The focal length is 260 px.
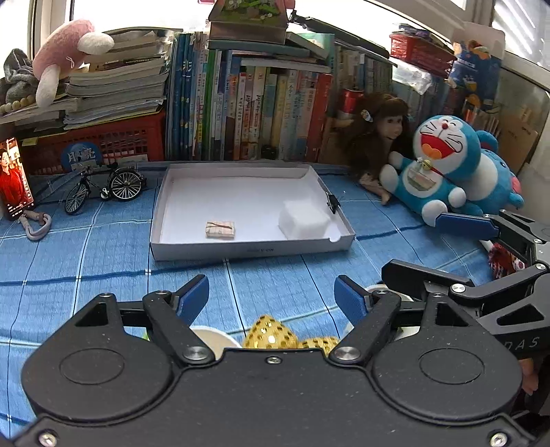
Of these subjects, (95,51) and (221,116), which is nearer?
(95,51)

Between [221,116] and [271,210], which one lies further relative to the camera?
[221,116]

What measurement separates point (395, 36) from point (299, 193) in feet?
1.981

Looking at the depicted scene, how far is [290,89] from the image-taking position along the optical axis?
53.7 cm

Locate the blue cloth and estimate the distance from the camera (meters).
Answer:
(275, 275), 0.346 meters

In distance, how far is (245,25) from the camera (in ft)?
1.399

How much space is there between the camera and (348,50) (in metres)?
0.525

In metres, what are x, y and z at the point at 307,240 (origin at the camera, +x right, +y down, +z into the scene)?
(0.048, 0.033, 0.359)

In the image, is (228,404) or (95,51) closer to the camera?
(228,404)

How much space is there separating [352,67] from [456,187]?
1.271 feet

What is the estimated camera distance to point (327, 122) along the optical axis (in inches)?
22.93

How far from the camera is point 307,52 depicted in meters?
0.473

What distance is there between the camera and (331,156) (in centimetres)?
63.0

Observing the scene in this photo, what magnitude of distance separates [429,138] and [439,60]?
0.368m

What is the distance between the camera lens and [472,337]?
5.3 cm

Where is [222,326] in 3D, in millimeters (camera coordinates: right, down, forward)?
(-59, 127, 275)

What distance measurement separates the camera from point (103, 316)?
0.078m

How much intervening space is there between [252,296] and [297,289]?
0.202 feet
